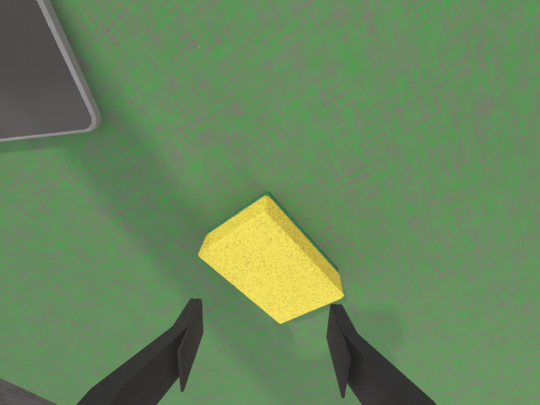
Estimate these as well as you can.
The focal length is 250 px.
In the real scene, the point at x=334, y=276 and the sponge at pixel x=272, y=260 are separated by six centimetres, point to point.
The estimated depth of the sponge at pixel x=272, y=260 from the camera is eighteen centimetres.
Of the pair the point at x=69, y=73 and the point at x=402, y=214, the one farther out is the point at x=402, y=214.
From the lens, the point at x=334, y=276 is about twenty centimetres away.
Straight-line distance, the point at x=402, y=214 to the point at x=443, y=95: eight centimetres.
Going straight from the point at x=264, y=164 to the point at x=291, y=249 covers six centimetres.
